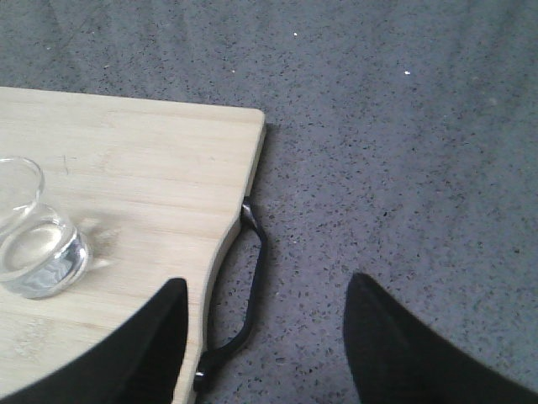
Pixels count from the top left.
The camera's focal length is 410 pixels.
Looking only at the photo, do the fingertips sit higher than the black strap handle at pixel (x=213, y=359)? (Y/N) Y
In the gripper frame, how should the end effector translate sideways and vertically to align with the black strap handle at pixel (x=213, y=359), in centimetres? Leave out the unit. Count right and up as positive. (-2.8, -7.3)
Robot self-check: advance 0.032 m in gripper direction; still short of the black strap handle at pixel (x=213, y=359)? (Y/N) Y
